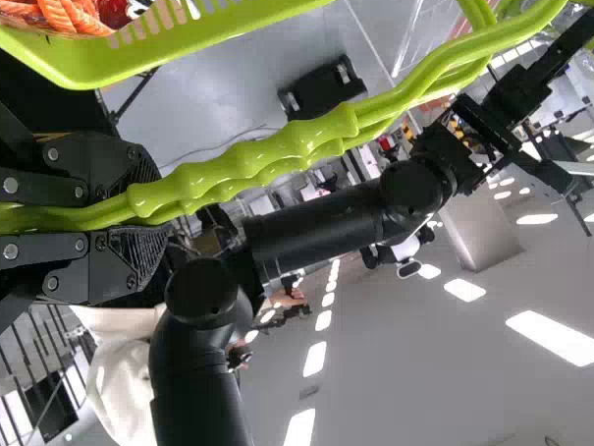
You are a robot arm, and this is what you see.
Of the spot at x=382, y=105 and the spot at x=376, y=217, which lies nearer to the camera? the spot at x=382, y=105
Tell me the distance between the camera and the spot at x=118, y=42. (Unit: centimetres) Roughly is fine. 31 cm
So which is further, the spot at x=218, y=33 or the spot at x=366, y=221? the spot at x=366, y=221
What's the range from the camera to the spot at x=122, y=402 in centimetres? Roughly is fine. 104 cm
